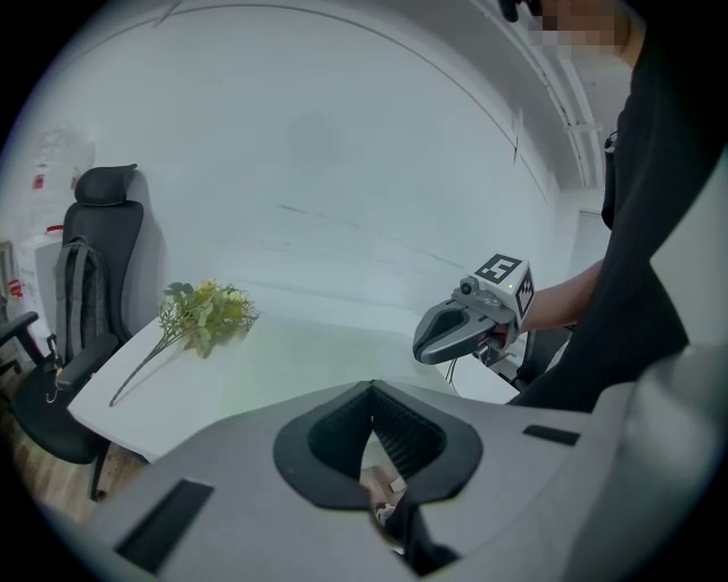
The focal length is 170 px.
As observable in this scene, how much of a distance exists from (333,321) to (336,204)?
0.441 metres

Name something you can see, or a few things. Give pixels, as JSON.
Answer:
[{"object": "green cover", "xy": [300, 357]}]

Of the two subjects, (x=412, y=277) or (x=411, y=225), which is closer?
(x=411, y=225)

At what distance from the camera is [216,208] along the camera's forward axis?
0.464 m

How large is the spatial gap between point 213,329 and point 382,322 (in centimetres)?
48.9

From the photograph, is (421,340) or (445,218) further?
(445,218)

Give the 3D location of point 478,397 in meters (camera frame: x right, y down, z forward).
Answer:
(0.269, 0.252, 0.328)

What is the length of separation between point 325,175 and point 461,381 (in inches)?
31.36

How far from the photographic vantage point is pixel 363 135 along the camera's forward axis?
547mm

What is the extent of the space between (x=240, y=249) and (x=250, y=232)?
7.5 cm

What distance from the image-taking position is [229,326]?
1.000 feet

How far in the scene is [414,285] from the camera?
86.3 cm

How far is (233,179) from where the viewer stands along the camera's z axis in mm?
453

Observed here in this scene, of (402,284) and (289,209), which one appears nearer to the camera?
(289,209)

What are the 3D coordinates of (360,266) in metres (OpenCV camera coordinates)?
(-0.023, -0.109, 0.731)

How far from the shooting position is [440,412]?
6.1 centimetres

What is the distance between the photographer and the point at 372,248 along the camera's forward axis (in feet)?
2.369

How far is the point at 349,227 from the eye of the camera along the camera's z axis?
0.661m
